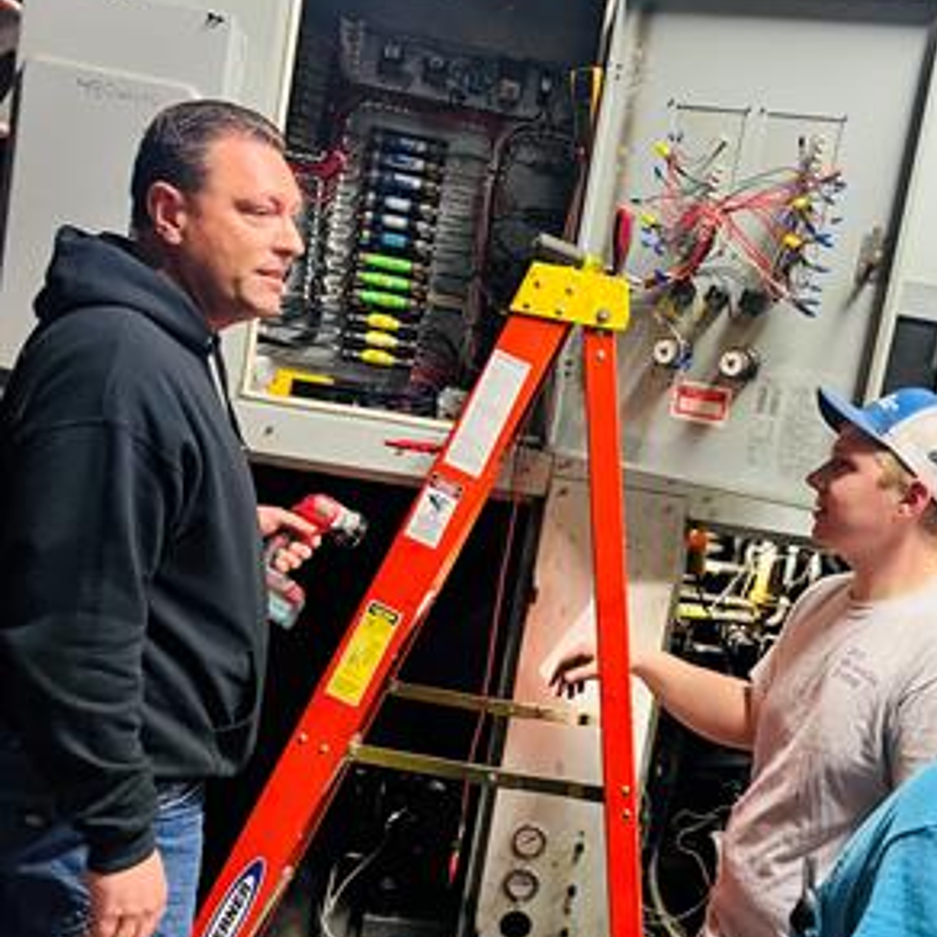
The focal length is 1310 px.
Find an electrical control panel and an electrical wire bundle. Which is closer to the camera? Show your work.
Electrical control panel: at (425, 168), depth ≈ 264.7 cm
Electrical wire bundle: at (739, 229), depth ≈ 221.8 cm
Comparison: 221.8 < 264.7
Answer: electrical wire bundle
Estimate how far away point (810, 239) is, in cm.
217.4
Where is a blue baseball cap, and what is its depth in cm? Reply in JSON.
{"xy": [912, 438], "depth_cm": 190.2}
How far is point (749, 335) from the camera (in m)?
2.232
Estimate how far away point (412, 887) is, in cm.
288.9
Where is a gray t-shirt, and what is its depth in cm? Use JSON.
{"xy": [839, 749], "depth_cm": 181.7}
